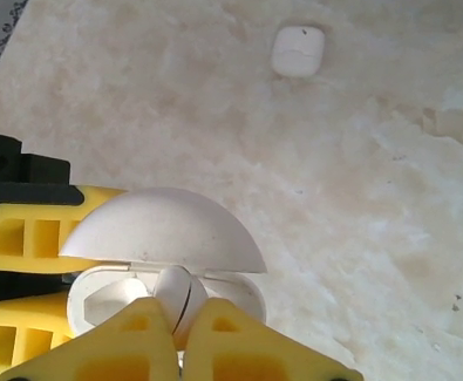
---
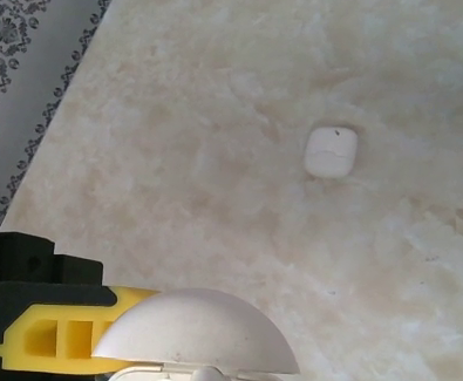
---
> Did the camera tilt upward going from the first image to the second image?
yes
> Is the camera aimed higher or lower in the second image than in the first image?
higher
